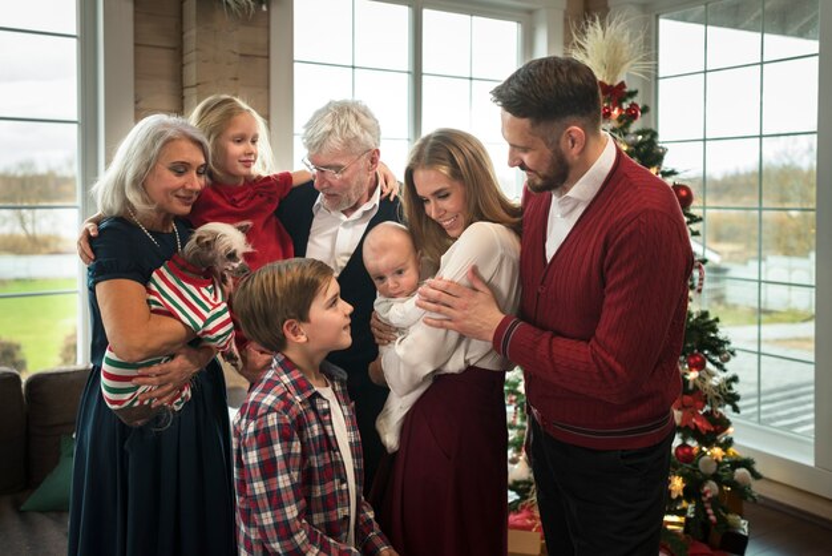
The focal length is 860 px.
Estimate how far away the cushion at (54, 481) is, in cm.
320.3
